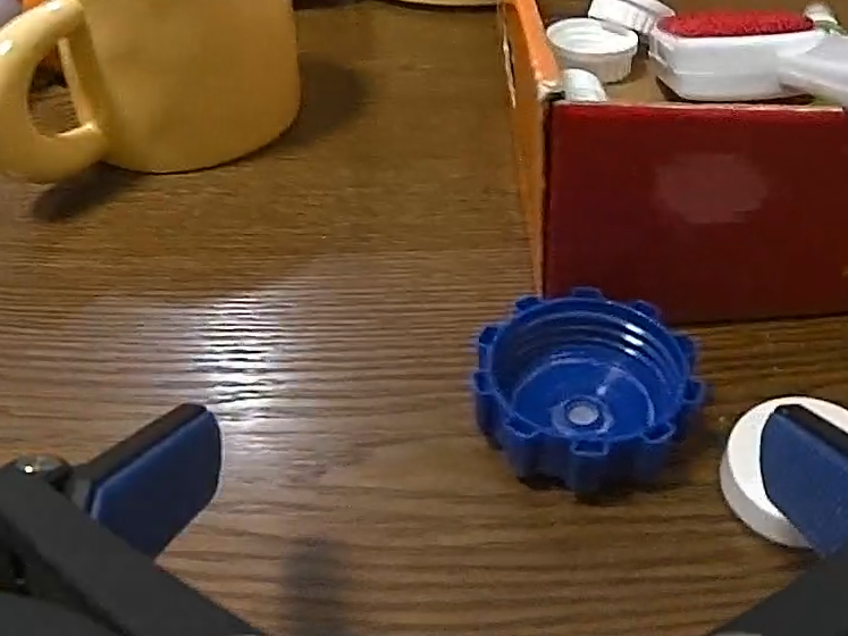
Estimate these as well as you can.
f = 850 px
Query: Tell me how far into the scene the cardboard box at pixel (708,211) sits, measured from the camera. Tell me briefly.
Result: Around 21.1 centimeters.
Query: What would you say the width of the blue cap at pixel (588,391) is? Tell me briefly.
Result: Best guess: 5.2 centimeters.
